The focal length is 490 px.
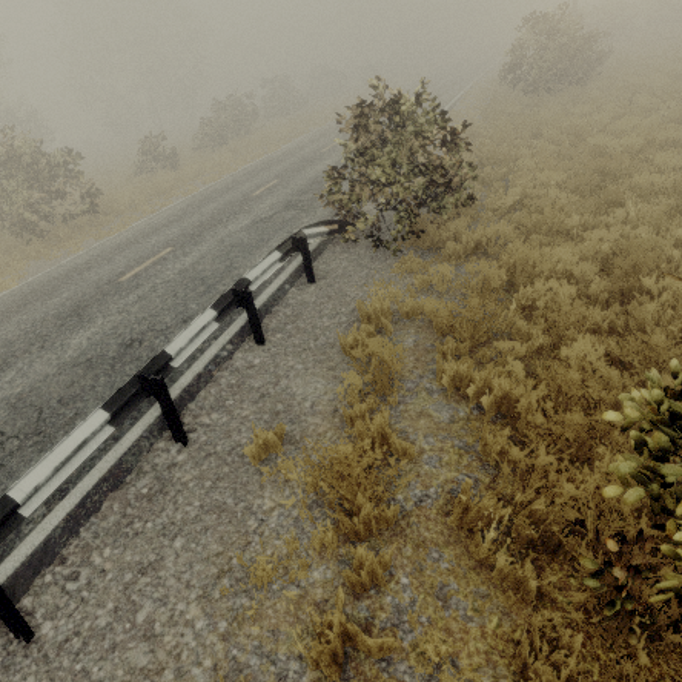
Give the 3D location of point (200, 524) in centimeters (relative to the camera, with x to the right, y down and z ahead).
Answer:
(-124, 157, 440)

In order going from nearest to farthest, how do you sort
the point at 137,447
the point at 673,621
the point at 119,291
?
1. the point at 673,621
2. the point at 137,447
3. the point at 119,291

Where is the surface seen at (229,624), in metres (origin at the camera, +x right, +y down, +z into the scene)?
(-0.79, 1.95, 3.62)

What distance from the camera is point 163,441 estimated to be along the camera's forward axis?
17.7ft

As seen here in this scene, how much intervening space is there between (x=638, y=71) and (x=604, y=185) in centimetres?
1634

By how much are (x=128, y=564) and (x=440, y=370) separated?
11.2ft

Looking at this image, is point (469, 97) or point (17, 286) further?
point (469, 97)

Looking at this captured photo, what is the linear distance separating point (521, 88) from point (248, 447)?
70.8 ft

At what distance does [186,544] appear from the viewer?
425 cm

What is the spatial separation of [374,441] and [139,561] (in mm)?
2213

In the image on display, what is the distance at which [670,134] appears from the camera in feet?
36.1

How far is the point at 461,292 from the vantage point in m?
7.19

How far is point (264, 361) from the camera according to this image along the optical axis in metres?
6.51

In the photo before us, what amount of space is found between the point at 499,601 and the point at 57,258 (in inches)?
555

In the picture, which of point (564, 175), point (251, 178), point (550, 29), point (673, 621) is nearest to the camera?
point (673, 621)

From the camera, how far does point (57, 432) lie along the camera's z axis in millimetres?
5597

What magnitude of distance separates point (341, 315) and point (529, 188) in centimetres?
567

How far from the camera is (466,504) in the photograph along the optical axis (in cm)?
387

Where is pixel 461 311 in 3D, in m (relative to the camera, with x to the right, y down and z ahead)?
(1.35, -0.37, 5.66)

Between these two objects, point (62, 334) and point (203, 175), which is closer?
point (62, 334)

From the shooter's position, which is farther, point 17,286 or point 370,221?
point 17,286

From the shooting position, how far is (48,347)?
24.6 feet

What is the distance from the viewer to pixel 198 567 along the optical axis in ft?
13.3
